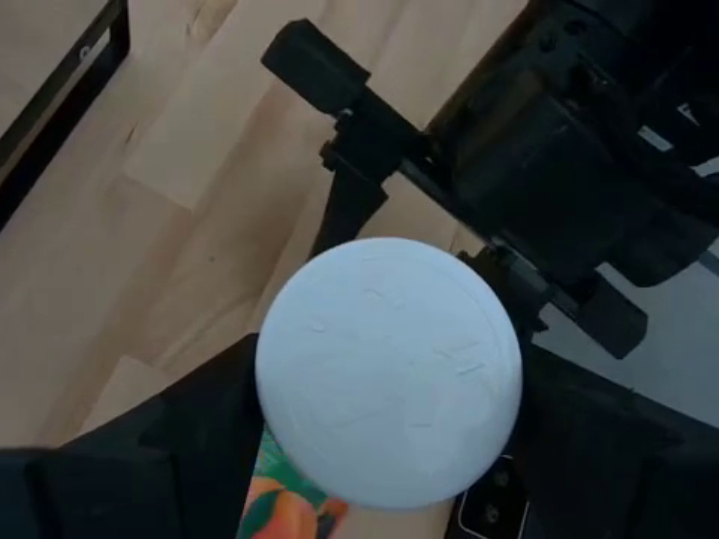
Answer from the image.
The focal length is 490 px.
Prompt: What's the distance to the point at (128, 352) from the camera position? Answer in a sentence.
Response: Relative to the camera, the point at (128, 352) sits at a depth of 0.225 meters.

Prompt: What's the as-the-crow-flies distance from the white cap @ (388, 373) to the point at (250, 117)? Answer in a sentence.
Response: The actual distance between the white cap @ (388, 373) and the point at (250, 117) is close to 0.228 meters.

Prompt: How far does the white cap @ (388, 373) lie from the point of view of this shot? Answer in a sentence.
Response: The z-distance from the camera to the white cap @ (388, 373) is 0.086 meters.

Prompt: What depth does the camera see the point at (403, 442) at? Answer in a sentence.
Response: From the look of it, the point at (403, 442) is 0.084 meters from the camera.

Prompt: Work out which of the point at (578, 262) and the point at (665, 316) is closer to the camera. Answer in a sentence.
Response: Between the point at (665, 316) and the point at (578, 262), the nearer to the camera turns out to be the point at (578, 262).

